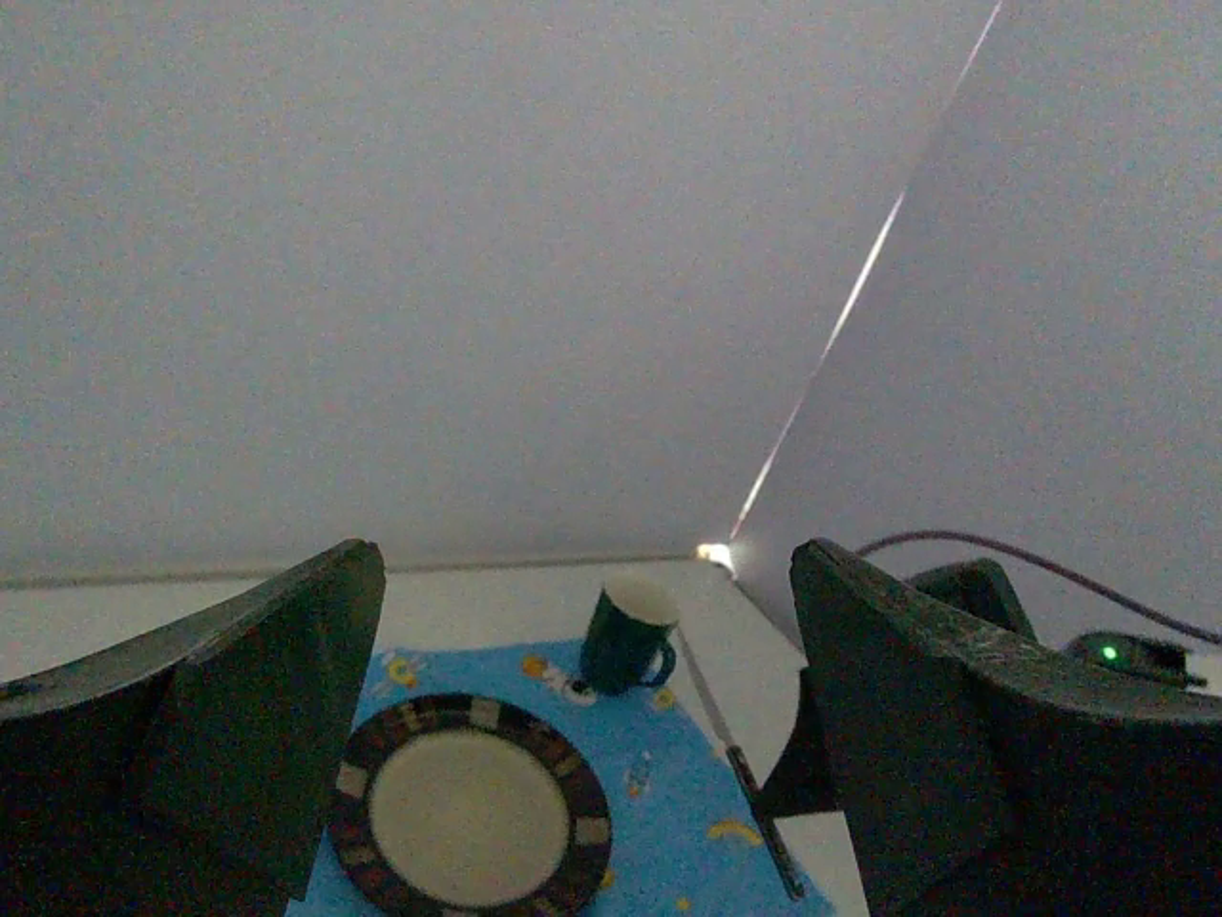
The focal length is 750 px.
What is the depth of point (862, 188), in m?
0.904
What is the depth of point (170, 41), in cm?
50.5
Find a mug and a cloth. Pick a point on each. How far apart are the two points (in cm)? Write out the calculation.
Mug: at (634, 619), depth: about 72.0 cm
Cloth: at (690, 854), depth: about 62.9 cm
Difference across the image: about 18.7 cm
Depth difference = 72.0 - 62.9 = 9.1 cm
Distance = sqrt(difference across the image^2 + depth difference^2) = sqrt(18.7^2 + 9.1^2) = 20.8 cm
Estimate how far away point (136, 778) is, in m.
0.075
